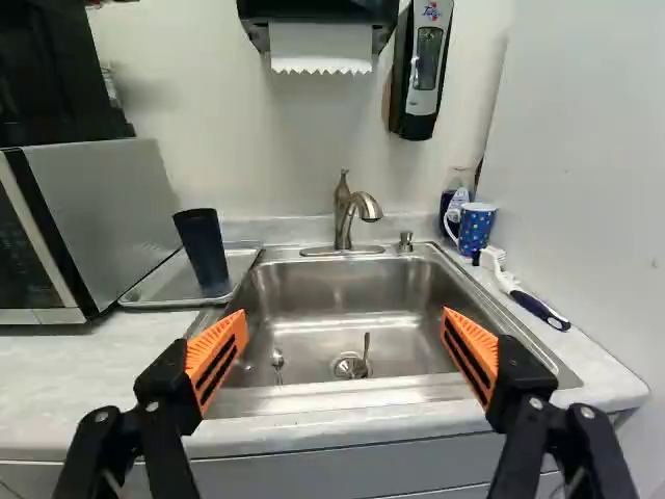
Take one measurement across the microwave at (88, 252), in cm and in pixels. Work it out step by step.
Actual size ≈ 31.0 cm
Edges: (85, 142), (91, 318)
Size in the image = sqrt((91 - 85)^2 + (318 - 142)^2) = 176 px
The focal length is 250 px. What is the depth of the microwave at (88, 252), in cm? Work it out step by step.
Depth = focal length * actual size / size in the image = 250 * 31.0 / 176 = 44.0 cm
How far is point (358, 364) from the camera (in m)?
0.645
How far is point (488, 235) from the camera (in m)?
0.698
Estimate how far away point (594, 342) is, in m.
0.418
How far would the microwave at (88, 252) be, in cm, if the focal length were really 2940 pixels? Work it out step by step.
Depth = focal length * actual size / size in the image = 2940 * 31.0 / 176 = 517.8 cm
